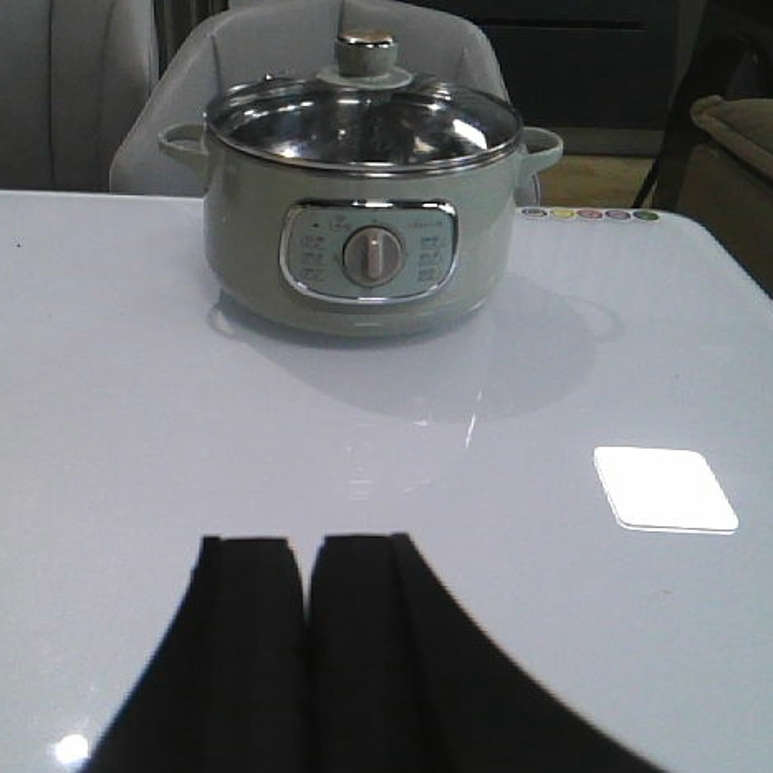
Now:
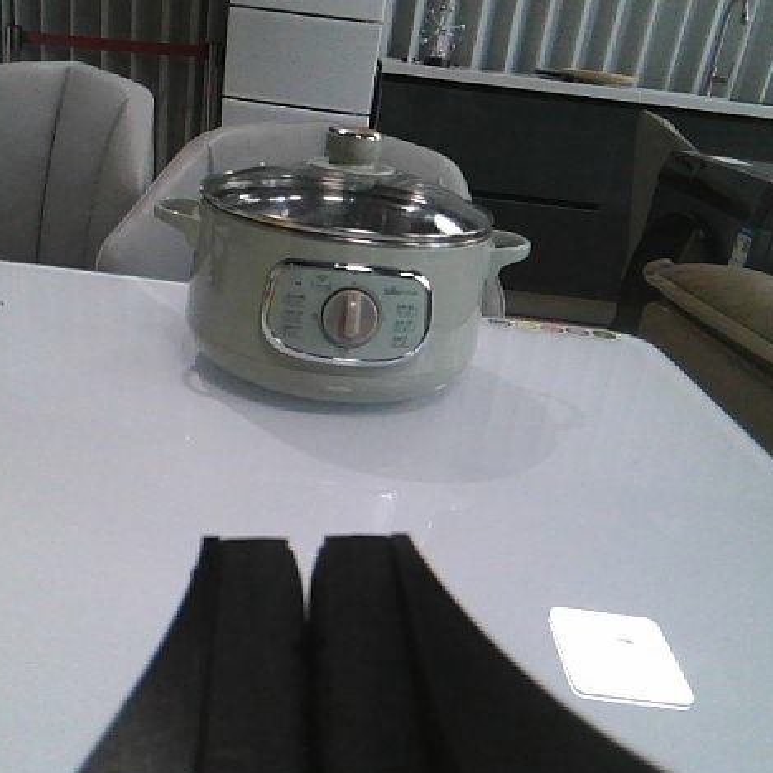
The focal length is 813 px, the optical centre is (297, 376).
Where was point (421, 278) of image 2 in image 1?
[445, 206]
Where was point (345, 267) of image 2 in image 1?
[364, 204]
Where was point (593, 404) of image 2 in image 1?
[633, 307]
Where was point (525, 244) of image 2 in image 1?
[559, 144]
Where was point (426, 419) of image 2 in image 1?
[458, 344]
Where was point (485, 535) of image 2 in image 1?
[521, 480]
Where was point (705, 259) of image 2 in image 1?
[759, 89]
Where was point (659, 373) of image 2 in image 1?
[705, 259]
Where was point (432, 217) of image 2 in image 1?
[456, 123]
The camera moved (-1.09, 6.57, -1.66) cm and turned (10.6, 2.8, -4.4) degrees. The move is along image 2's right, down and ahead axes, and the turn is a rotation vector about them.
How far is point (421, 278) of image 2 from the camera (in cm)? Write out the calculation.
Match in image 1: (445, 206)
Lens distortion: small
With the camera's turn undone = (445, 206) rotated by (-10.6, -2.8, 4.4) degrees = (408, 369)
Parallax in y = 369 - 278 = 91 px
Pixels from centre = 369 - 376 = -7 px
Depth = (focal length × move down - pixels from centre × move ahead) / parallax = (813 × 6.57 - (-7) × (-1.66)) / 91 = (5341.41 - 11.62) / 91 = 5329.79 / 91 = 58.6 cm
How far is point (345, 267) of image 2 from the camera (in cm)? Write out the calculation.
Match in image 1: (364, 204)
Lens distortion: small
With the camera's turn undone = (364, 204) rotated by (-10.6, -2.8, 4.4) degrees = (330, 361)
Parallax in y = 361 - 267 = 94 px
Pixels from centre = 361 - 376 = -15 px
Depth = (focal length × move down - pixels from centre × move ahead) / parallax = (813 × 6.57 - (-15) × (-1.66)) / 94 = (5341.41 - 24.9) / 94 = 5316.51 / 94 = 56.6 cm
